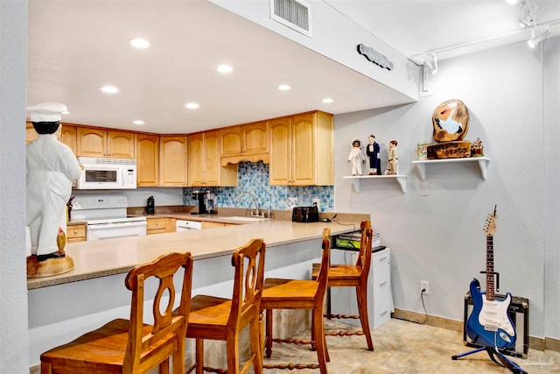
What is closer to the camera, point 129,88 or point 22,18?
point 22,18

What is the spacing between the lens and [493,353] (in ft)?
8.27

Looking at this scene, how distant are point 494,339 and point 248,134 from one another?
3.21 m

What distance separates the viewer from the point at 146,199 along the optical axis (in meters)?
5.57

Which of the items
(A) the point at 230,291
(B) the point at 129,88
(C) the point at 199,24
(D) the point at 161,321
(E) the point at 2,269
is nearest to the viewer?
(E) the point at 2,269

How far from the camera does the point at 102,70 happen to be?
2.48m

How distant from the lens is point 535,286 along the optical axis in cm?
276

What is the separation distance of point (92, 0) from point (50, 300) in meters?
1.33

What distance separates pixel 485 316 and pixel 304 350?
1310 mm

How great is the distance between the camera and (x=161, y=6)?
1.64 metres

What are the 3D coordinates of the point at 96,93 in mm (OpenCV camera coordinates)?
(-1543, -788, 3059)

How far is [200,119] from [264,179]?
1.10m

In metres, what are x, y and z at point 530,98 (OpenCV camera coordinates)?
(1.92, -0.68, 2.79)

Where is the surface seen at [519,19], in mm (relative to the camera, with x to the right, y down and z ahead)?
(1609, -1124, 2443)

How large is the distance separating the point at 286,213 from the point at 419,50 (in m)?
2.28

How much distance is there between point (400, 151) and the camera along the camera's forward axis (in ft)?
11.4

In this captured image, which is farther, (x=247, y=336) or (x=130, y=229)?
(x=130, y=229)

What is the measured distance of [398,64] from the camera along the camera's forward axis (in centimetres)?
308

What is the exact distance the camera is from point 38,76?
2570mm

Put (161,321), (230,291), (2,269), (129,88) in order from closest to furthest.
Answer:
(2,269) < (161,321) < (230,291) < (129,88)

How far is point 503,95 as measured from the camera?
2910 mm

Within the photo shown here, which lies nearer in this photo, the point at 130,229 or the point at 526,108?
the point at 526,108

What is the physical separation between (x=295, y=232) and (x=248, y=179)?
6.82 ft
